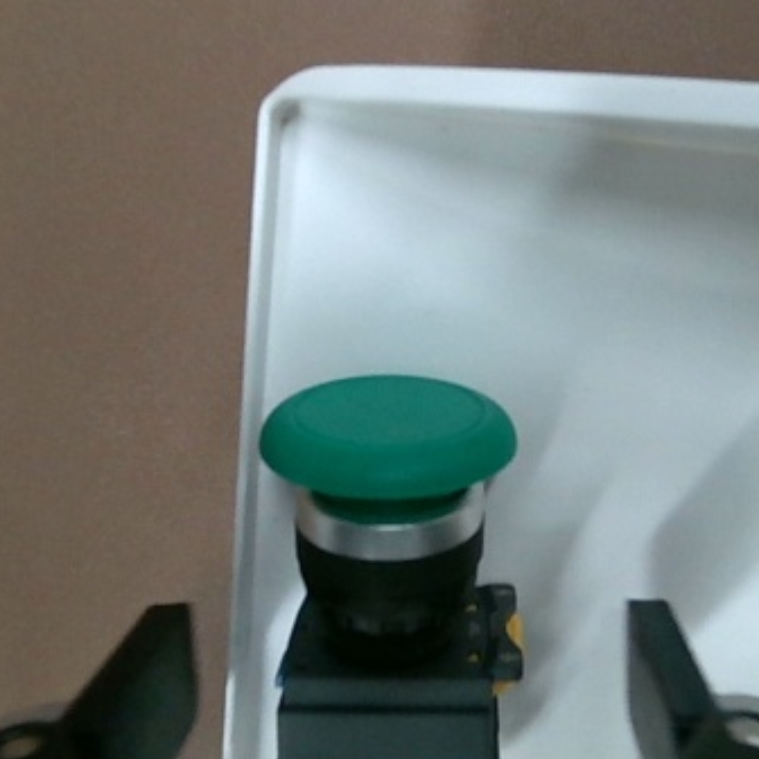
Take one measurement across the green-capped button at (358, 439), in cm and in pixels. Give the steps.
Physical span ≈ 3.9 cm
Edge pixels: (260, 439), (516, 439)
Span in the image = 516 − 260 = 256 px
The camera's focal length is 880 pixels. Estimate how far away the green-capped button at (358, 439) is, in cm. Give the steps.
Depth = focal length × physical span / span in the image = 880 × 3.9 / 256 = 13.4 cm
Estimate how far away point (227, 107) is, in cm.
22.4
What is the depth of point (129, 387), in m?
0.24
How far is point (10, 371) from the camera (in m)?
0.24
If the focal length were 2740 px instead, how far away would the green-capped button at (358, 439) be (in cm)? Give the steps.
Depth = focal length × physical span / span in the image = 2740 × 3.9 / 256 = 41.7 cm
